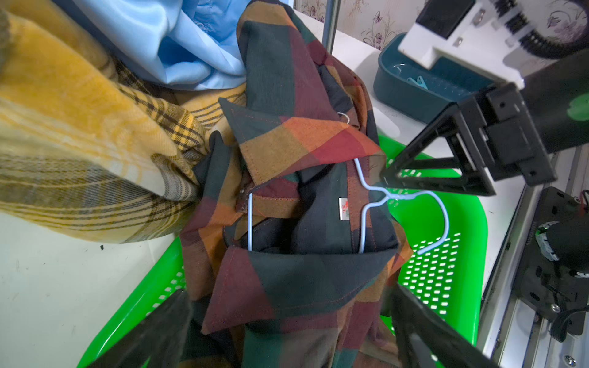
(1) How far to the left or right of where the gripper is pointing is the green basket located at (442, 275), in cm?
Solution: right by 15.4 cm
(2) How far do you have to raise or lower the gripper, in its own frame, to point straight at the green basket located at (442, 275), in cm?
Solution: down by 8.6 cm
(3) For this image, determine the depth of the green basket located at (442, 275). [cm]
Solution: 21.0 cm
